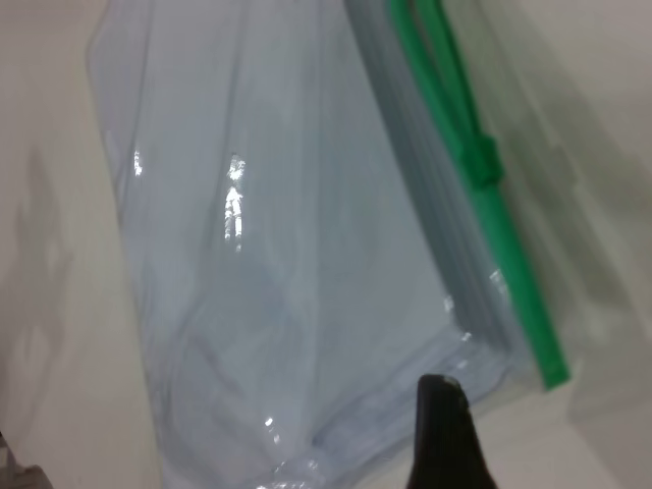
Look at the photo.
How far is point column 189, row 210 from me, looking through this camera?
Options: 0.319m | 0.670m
0.319m
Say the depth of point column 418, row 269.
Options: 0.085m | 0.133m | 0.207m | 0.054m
0.207m
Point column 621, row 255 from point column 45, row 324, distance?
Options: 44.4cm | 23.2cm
44.4cm
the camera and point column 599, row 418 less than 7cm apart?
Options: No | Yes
No
